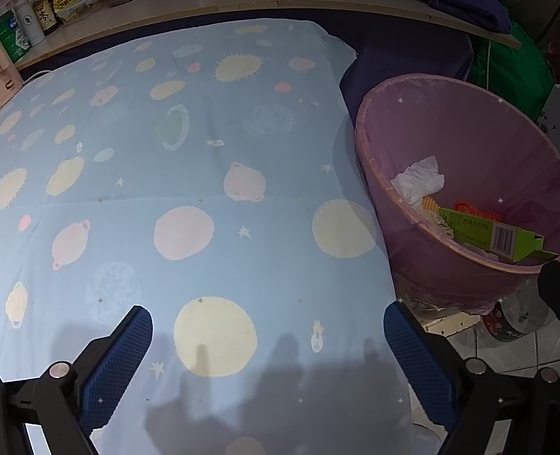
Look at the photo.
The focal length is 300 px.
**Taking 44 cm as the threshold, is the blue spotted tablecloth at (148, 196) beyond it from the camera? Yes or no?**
No.

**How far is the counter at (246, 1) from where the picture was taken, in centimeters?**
43.7

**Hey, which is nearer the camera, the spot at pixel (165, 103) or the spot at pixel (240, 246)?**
spot at pixel (240, 246)

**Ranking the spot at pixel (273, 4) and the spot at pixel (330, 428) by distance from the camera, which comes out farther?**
spot at pixel (273, 4)

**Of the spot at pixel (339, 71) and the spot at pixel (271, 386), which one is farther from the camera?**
spot at pixel (339, 71)

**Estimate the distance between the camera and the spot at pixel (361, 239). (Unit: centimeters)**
21.4

